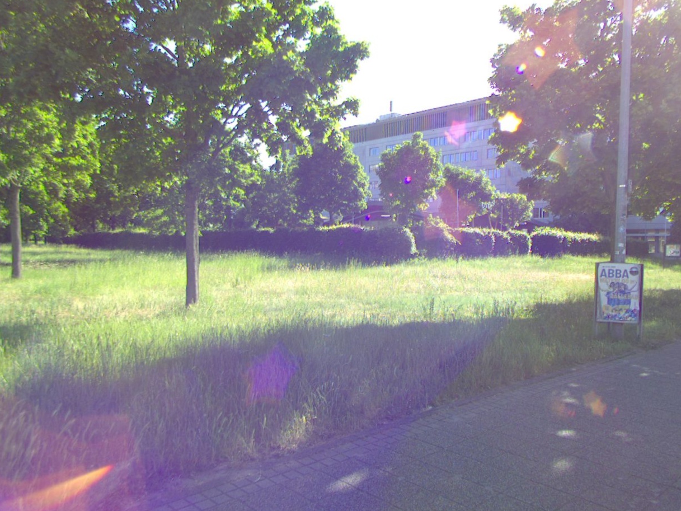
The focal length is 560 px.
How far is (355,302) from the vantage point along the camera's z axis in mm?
14185

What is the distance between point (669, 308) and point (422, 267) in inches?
584

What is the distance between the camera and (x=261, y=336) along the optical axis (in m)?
6.13

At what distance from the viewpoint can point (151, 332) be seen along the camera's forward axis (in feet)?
22.5

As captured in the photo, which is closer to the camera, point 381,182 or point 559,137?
point 559,137

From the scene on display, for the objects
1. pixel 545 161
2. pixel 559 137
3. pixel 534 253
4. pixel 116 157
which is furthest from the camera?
pixel 534 253

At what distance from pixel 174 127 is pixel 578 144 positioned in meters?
7.42

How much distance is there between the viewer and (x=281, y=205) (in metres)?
44.7

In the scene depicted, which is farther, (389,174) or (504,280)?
(389,174)

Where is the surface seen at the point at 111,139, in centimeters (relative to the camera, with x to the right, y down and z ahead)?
(-471, -230, 1126)

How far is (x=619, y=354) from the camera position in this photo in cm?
754

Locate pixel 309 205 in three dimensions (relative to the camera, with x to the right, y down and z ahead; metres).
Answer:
(-2.29, -3.55, 40.73)

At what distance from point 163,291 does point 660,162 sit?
1152cm

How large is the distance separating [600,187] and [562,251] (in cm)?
3433

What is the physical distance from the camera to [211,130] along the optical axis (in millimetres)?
8754

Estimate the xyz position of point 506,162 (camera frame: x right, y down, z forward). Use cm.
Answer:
(417, -226, 1418)

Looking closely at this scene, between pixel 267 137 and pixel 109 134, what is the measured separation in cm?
310

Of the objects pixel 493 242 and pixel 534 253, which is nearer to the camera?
pixel 493 242

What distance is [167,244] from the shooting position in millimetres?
51623

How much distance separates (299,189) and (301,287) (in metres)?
24.3

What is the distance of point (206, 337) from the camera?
657 cm

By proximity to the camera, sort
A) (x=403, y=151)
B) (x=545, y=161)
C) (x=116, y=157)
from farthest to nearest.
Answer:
(x=403, y=151), (x=545, y=161), (x=116, y=157)

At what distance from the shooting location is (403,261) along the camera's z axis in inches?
1221
